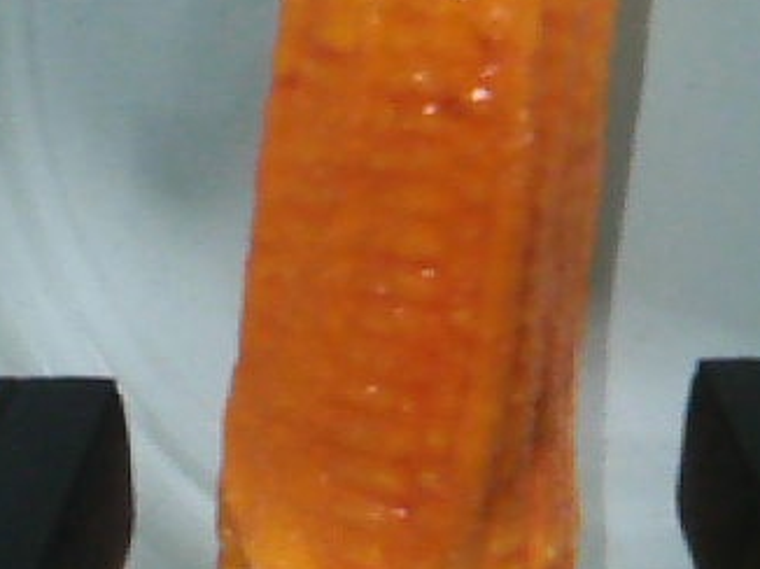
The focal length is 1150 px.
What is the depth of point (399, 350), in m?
0.117
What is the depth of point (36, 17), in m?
0.170
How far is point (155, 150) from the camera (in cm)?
17.0
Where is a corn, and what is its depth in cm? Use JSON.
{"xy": [397, 486], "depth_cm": 12.0}
